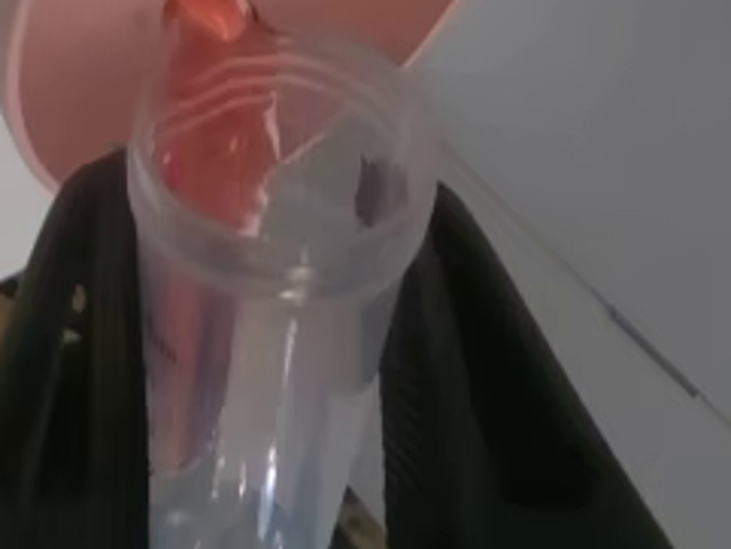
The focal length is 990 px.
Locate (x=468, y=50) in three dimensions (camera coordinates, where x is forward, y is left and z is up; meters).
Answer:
(0.413, -0.040, 0.092)

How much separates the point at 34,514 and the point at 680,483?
1.328 feet

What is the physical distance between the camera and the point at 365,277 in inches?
4.15

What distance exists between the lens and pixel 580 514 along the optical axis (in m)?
0.084

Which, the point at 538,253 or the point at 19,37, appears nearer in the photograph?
the point at 19,37

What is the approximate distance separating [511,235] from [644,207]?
0.255 feet

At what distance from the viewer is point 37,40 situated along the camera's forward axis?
0.248 meters

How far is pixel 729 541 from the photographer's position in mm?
441

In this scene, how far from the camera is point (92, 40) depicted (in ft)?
0.898

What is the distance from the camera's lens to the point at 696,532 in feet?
1.493

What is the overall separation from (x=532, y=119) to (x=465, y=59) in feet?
0.126

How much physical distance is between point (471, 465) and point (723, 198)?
291 millimetres

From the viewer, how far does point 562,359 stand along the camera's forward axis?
0.459 meters

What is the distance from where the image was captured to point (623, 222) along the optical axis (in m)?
0.398

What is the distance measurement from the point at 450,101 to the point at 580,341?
0.117 metres

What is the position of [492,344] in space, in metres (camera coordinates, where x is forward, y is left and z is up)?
(0.099, -0.012, -0.007)

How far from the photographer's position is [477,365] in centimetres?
9.8

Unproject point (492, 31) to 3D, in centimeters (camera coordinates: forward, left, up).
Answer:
(39.7, -4.8, 9.5)

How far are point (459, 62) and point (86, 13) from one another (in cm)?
19.1
